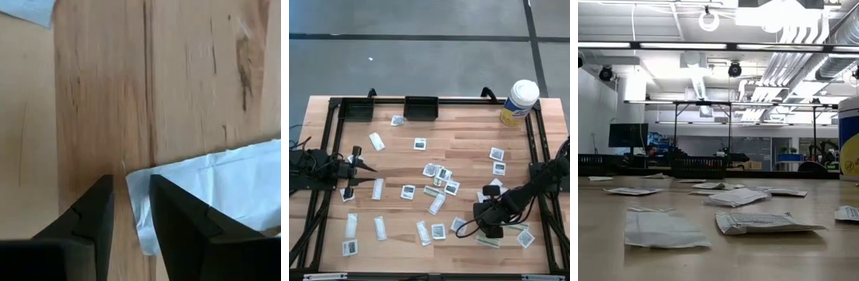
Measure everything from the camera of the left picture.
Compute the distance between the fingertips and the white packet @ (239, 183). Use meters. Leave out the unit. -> 0.044
